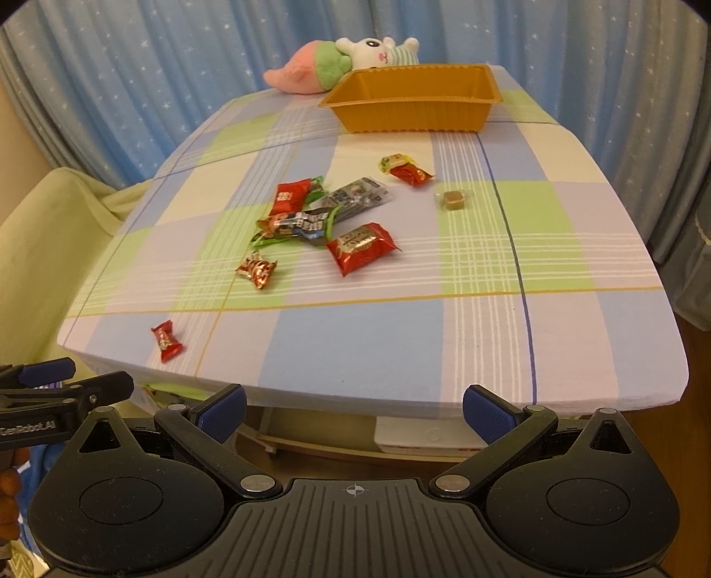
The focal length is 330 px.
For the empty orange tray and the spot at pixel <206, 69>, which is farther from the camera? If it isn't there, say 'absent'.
spot at pixel <206, 69>
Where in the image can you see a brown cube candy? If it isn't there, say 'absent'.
<453, 199>
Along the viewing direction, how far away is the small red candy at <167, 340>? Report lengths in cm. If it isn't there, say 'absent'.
30.5
